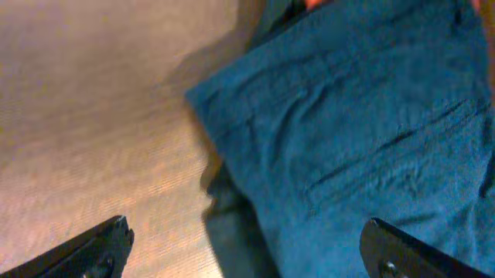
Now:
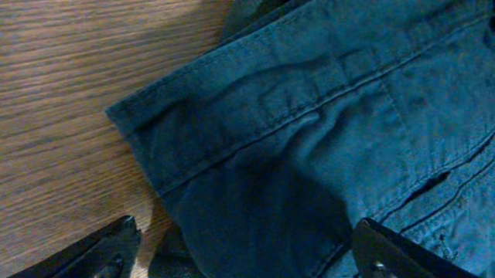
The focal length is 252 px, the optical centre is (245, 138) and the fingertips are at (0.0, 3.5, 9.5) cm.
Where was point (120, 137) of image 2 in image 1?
[191, 111]
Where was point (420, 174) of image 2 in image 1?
[388, 131]
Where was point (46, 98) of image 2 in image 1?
[152, 89]
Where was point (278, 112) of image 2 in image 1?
[282, 90]
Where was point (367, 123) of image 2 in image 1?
[341, 95]
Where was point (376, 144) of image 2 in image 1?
[348, 109]
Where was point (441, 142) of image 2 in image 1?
[405, 108]
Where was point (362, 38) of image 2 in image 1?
[337, 41]
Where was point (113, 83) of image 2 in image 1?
[184, 80]
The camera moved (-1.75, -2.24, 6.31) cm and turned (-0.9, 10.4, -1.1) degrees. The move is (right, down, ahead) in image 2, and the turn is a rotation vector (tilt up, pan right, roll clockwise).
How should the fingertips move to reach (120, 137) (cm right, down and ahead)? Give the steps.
In image 1: (191, 111)
Lens distortion: small
With the camera's turn undone = (191, 111) rotated by (0.9, -10.4, 1.1) degrees = (141, 104)
Shift in y = 104 − 137 = -33 px
Pixels from centre = 104 − 138 = -34 px
Depth = (focal length × move down − pixels from centre × move ahead) / shift = (252 × (-2.24) − (-34) × 6.31) / (-33) = (-564.48 − (-214.54)) / (-33) = -349.94 / (-33) = 10.6 cm
Right of the camera = (x − centre x) × depth / focal length = (120 − 245) × 10.6 / 252 = -5.3 cm
Down from the camera = (y − centre y) × depth / focal length = (137 − 138) × 10.6 / 252 = 0.0 cm
Offset = (right, down, depth) − fingertips = (-5.3, 0.0, 10.6) − (0.0, 3.5, 9.5) = (-5.3, -3.5, 1.1) cm
Between the fingers? no
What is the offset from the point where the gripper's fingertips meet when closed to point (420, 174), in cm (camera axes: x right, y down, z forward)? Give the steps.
In image 1: (388, 131)
Lens distortion: small
With the camera's turn undone = (388, 131) rotated by (0.9, -10.4, 1.1) degrees = (333, 130)
Shift in x = 333 − 420 = -87 px
Pixels from centre = 333 − 245 = 88 px
Depth = (focal length × move right − pixels from centre × move ahead) / shift = (252 × (-1.75) − 88 × 6.31) / (-87) = (-441 − 555.28) / (-87) = -996.28 / (-87) = 11.5 cm
Right of the camera = (x − centre x) × depth / focal length = (420 − 245) × 11.5 / 252 = 8.0 cm
Down from the camera = (y − centre y) × depth / focal length = (174 − 138) × 11.5 / 252 = 1.6 cm
Offset = (right, down, depth) − fingertips = (8.0, 1.6, 11.5) − (0.0, 3.5, 9.5) = (8.0, -1.9, 2.0) cm
Between the fingers? no
